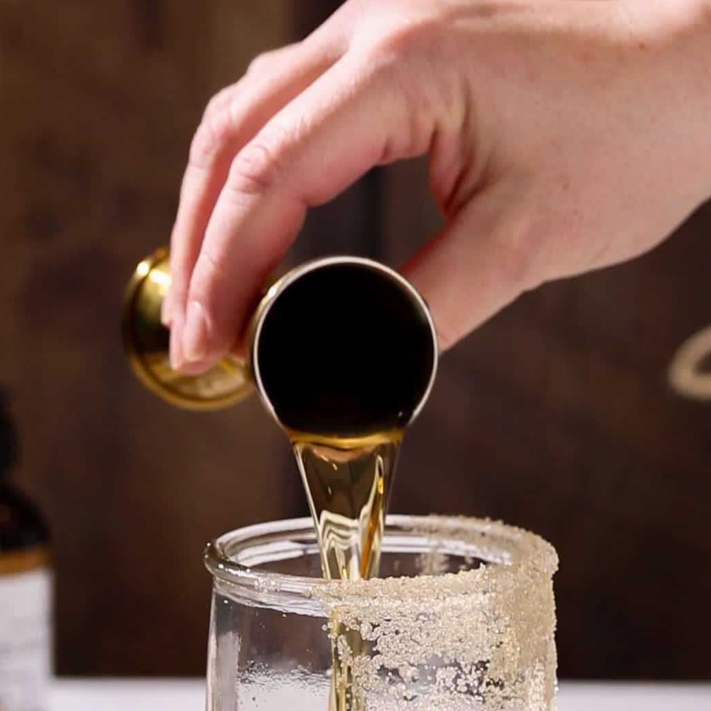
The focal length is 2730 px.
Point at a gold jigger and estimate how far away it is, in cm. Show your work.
Position in the image: (301, 347)
Opposite edges: (122, 335), (435, 356)
Apparent size = sqrt((435 - 122)**2 + (356 - 335)**2) = 314 px
Physical size ~ 6.9 cm
Depth = focal length * physical size / apparent size = 2730 * 6.9 / 314 = 60.0 cm
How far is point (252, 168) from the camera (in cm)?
60.9
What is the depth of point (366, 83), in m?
0.60
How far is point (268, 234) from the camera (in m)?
0.62
